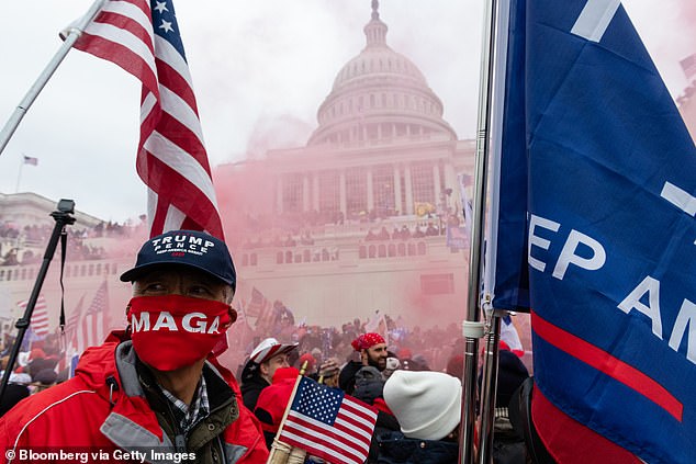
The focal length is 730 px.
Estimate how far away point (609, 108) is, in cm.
143.9
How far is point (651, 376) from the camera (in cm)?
130.5
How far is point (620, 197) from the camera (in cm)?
139.3
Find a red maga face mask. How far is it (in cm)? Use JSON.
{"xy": [176, 329], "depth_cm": 138.6}
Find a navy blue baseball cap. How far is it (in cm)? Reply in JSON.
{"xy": [184, 255], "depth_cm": 139.6}
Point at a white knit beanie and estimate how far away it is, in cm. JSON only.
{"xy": [424, 403], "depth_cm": 196.9}
